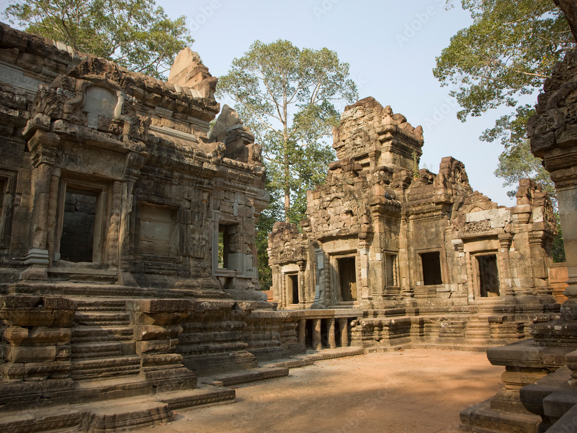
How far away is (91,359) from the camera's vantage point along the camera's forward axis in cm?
596

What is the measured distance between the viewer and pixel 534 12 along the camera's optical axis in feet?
45.9

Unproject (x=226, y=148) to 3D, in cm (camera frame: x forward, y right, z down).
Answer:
(1126, -152, -165)

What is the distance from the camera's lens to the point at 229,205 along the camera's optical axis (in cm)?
1031

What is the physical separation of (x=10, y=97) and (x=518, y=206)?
13024 mm

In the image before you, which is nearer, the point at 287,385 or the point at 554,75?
the point at 554,75

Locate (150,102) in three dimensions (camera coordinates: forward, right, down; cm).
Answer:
(1012, -302, -249)

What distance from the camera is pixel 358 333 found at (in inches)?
530

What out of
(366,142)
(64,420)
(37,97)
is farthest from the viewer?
(366,142)

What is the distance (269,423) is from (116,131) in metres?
5.22

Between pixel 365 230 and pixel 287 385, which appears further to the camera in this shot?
pixel 365 230

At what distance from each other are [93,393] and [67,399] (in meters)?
0.30

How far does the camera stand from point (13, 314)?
17.1ft

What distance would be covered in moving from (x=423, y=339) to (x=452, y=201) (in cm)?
465

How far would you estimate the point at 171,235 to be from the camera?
9078 millimetres

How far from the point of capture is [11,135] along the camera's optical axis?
7.18 m

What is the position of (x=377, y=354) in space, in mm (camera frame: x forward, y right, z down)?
(12652, 2426, 3755)

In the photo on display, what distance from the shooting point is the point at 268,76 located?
86.1ft

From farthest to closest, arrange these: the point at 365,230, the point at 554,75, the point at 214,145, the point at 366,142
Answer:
the point at 366,142 → the point at 365,230 → the point at 214,145 → the point at 554,75

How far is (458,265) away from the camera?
14942 millimetres

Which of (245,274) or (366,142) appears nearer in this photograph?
(245,274)

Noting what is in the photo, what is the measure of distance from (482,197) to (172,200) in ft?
33.6

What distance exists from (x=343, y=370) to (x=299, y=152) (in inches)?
661
